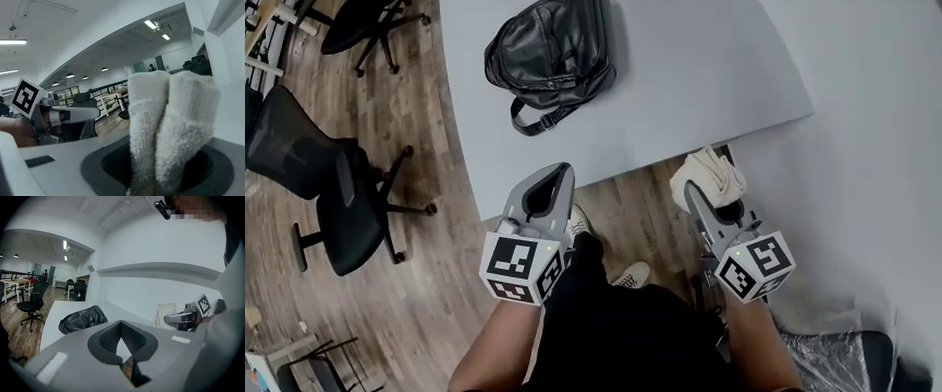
Determine whether point (86, 64) is located at a distance greater than 900 cm from the camera. Return JSON. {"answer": false}
Range to point (125, 9) in cm? Return JSON. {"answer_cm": 186}
Point (123, 26) closer than point (117, 122)? Return JSON. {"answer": true}
What is the true 3D distance from point (233, 96) to point (125, 9) in cm? Return JSON. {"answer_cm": 246}
please estimate depth for point (233, 96)
(in cm) Return JSON. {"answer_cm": 49}
Is point (71, 10) more than 500 cm from where the picture was taken? Return JSON. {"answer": false}
Camera-to-point (87, 25) range in cm? Return JSON. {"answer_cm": 263}
Length of the straight line joining point (86, 64) and point (123, 26) in cm? Return JSON. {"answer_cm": 499}
